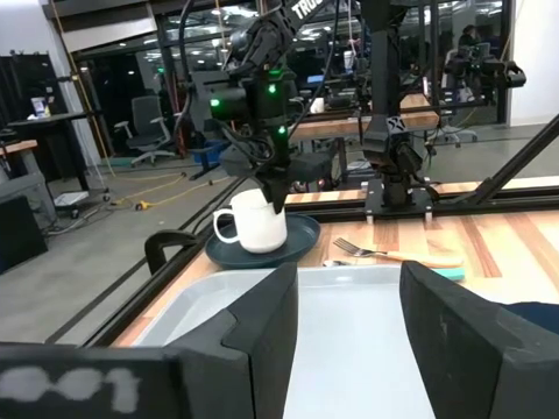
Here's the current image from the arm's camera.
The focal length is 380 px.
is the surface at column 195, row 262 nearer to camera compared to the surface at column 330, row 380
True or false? False.
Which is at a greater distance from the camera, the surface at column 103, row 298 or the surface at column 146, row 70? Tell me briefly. The surface at column 146, row 70 sits farther back.
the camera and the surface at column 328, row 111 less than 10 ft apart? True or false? True.
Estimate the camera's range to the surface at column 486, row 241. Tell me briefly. The surface at column 486, row 241 sits about 1.9 ft away.
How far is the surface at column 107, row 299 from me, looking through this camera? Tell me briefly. The surface at column 107, row 299 sits about 7.4 ft away.
